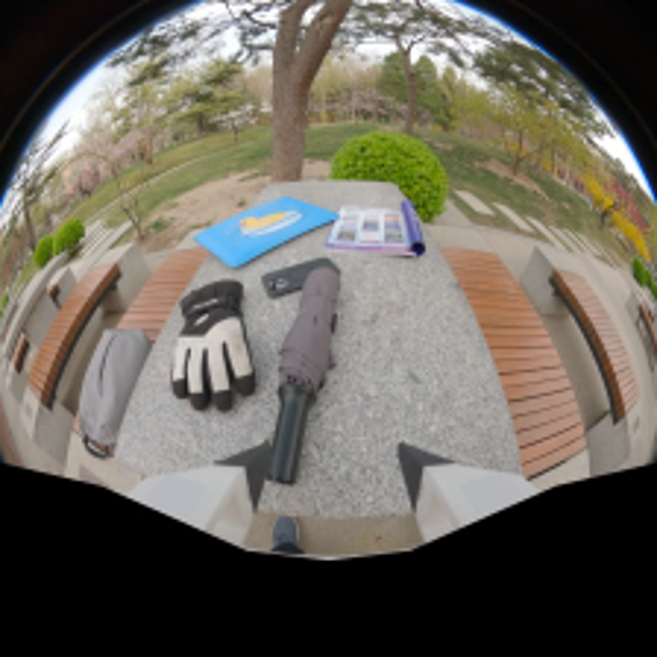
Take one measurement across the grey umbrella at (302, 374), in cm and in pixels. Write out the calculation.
Actual span ≈ 5.3 cm
Endpoints: (279, 371), (322, 377)
Span in pixels = sqrt((322 - 279)^2 + (377 - 371)^2) = 43 px
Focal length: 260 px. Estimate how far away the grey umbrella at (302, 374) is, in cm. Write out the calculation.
Distance from the camera = focal length * actual span / span in pixels = 260 * 5.3 / 43 = 32.0 cm
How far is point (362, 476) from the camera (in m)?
0.253
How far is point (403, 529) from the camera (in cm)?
71.2
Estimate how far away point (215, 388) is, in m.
0.296
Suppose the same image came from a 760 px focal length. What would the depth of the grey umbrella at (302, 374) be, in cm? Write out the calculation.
Distance from the camera = focal length * actual span / span in pixels = 760 * 5.3 / 43 = 93.7 cm
